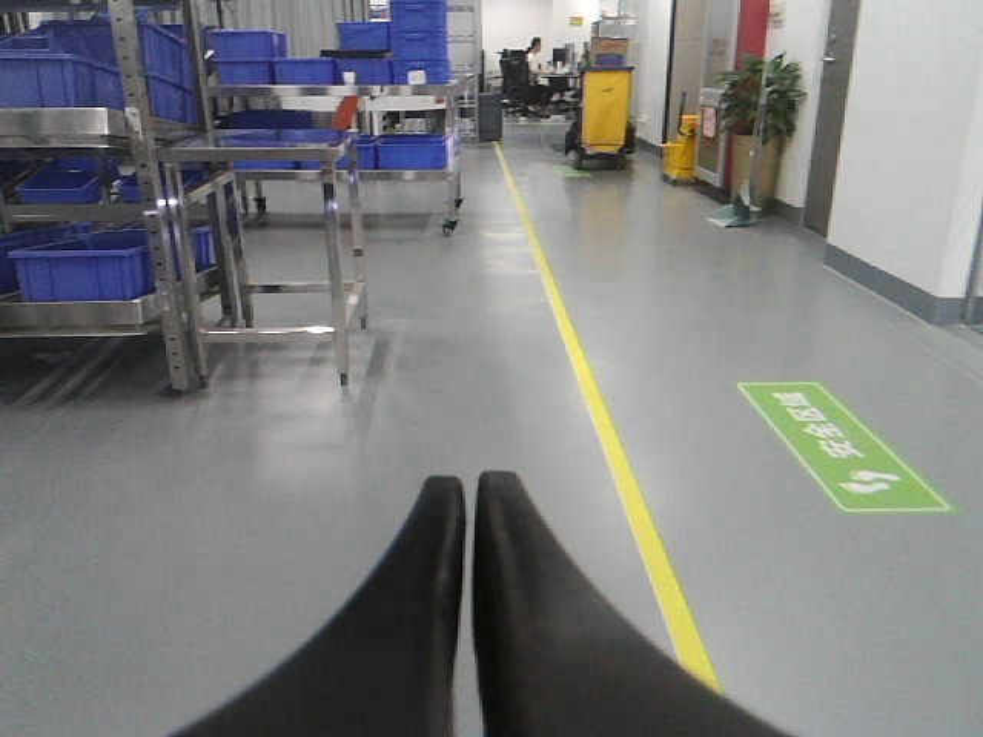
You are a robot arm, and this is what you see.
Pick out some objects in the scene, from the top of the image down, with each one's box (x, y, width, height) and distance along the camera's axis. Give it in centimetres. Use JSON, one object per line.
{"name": "blue plastic crate", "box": [0, 51, 118, 56], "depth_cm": 203.9}
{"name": "metal table", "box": [160, 129, 207, 256], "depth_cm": 298.1}
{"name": "blue plastic crate", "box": [9, 229, 145, 73], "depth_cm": 222.8}

